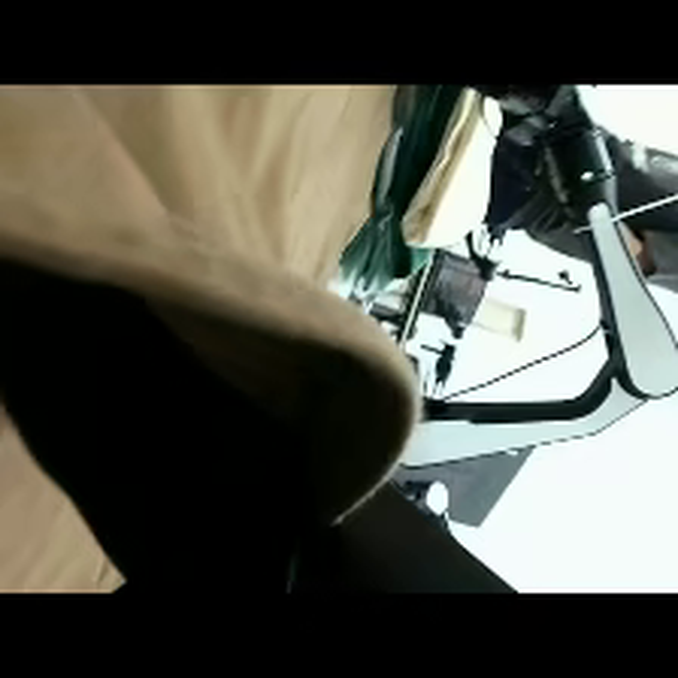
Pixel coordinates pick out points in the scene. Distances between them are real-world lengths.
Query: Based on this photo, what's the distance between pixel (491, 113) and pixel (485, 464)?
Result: 1343 mm
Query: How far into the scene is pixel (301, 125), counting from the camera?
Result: 390 mm
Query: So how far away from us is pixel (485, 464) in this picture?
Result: 2006 mm
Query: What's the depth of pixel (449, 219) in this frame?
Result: 889 mm
